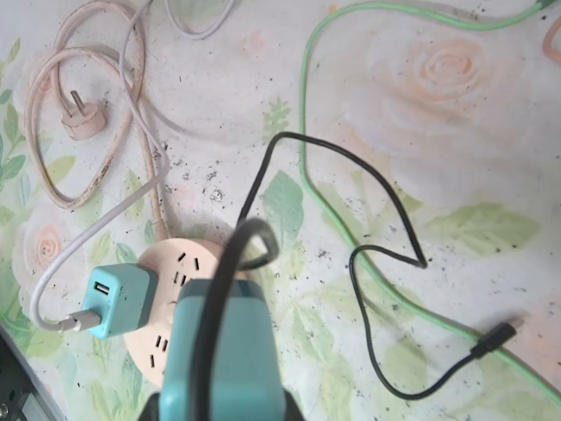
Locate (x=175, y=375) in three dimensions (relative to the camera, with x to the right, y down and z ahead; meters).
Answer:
(-0.023, 0.033, 0.076)

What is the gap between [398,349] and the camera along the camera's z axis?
0.235 m

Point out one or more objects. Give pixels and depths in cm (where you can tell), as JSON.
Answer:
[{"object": "plug", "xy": [245, 367], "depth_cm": 8.0}, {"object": "white cable", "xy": [80, 242]}, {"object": "small teal charger", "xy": [114, 302], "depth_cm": 21.7}]

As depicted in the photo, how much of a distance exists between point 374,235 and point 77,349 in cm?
27.5

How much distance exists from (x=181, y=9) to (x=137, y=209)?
17.3 centimetres

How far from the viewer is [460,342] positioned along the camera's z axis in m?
0.226

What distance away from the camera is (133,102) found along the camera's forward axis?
0.298 meters

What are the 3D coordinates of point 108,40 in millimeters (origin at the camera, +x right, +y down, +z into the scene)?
(-174, -160, 339)

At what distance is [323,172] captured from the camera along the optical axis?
0.849 ft

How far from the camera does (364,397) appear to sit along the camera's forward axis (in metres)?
0.238

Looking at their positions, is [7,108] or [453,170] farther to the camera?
[7,108]

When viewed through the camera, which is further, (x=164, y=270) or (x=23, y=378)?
(x=23, y=378)

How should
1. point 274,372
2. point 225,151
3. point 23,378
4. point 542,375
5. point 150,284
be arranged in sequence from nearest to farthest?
1. point 274,372
2. point 542,375
3. point 150,284
4. point 225,151
5. point 23,378

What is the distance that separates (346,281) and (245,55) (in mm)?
177

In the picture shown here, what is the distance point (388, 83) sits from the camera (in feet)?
0.824

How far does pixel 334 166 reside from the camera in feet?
0.842

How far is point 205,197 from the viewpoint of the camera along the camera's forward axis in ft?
0.939

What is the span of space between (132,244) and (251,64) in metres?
0.174
